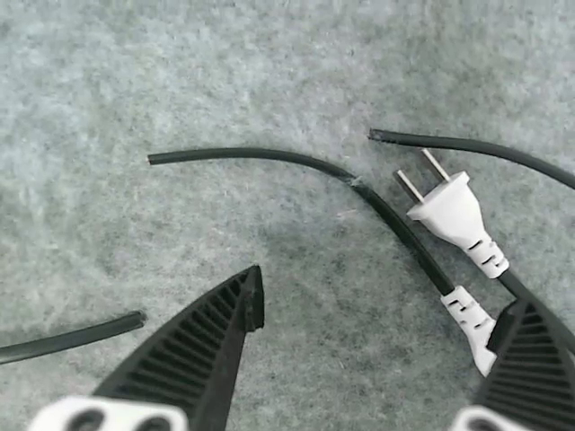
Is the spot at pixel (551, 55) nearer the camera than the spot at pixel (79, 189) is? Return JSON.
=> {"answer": false}
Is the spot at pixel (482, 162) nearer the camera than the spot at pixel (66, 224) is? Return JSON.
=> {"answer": false}
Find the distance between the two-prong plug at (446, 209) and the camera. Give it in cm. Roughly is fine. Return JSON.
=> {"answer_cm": 14}
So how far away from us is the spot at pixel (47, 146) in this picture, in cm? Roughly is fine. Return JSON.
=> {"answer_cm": 14}
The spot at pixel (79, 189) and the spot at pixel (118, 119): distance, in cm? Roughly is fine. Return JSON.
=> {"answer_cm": 3}
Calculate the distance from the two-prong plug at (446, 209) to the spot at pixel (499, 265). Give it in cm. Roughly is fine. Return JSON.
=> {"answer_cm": 3}
